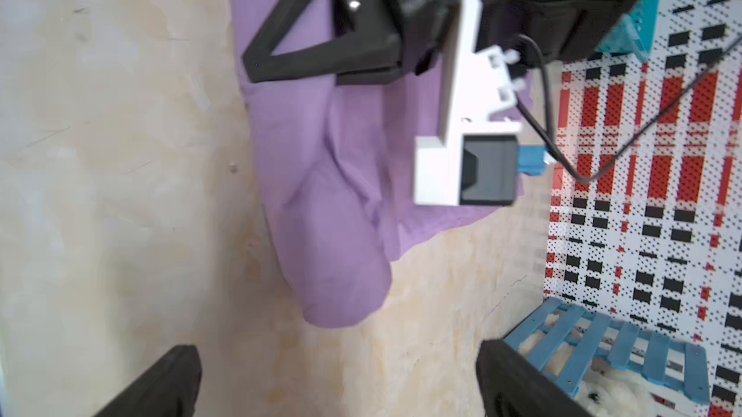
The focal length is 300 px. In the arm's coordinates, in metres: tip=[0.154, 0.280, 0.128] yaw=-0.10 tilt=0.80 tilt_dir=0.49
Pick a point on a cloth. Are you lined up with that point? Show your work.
Cloth: pixel (319, 197)
Spot straight below the gripper: (210, 276)
Error right in the image ≈ 0.039 m
Error up in the image ≈ 0.047 m
Image right, in the arm's axes = (cos(yaw), sin(yaw)) = (cos(-0.10), sin(-0.10)) = (0.995, -0.100)
Image up, in the arm's axes = (-sin(yaw), cos(yaw)) = (0.100, 0.995)
Move = error right * image right + error up * image up = 0.039 * (0.995, -0.100) + 0.047 * (0.100, 0.995) = (0.044, 0.043) m
Target = tip + move = (0.154, 0.280) + (0.044, 0.043) = (0.198, 0.323) m
Length of the move = sqrt(0.044^2 + 0.043^2) = 0.062 m
Lined up (within 0.02 m)? 0.062 >= 0.02, so no
